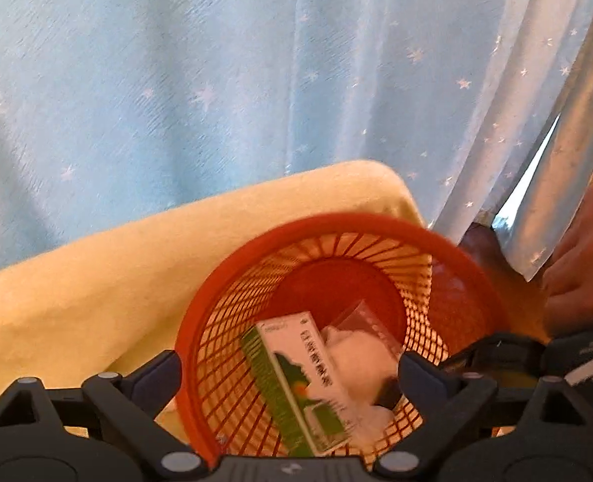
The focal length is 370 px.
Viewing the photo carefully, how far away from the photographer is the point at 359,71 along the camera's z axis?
43.2cm

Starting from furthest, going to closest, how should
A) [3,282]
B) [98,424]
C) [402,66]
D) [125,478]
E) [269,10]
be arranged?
1. [402,66]
2. [269,10]
3. [3,282]
4. [98,424]
5. [125,478]

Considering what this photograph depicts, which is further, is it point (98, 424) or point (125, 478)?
point (98, 424)

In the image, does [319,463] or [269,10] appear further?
[269,10]

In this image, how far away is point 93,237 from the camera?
26.2 cm

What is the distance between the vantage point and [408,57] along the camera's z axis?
435mm

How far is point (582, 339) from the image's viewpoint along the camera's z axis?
11.0 cm

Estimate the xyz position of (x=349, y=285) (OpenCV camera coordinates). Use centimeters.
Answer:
(4.8, 3.9, 33.3)

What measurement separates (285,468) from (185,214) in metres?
0.26

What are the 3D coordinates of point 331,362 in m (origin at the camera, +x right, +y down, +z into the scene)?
(0.028, 0.094, 0.279)

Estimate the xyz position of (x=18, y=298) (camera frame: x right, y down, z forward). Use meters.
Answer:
(-0.219, 0.039, 0.231)

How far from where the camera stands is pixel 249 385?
10.25 inches

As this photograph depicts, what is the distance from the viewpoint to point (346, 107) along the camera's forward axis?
46.0 cm

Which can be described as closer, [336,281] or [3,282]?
[3,282]

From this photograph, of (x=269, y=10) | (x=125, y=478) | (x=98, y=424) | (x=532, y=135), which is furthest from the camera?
(x=532, y=135)

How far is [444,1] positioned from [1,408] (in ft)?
1.76

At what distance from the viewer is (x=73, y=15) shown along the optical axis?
0.711 ft

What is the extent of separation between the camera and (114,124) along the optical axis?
308mm

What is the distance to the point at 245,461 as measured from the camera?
5.9 cm

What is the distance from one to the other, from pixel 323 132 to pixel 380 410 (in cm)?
34.2

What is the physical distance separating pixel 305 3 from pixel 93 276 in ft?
1.07

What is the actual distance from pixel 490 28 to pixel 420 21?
112 mm

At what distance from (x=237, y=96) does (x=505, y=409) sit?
364 mm
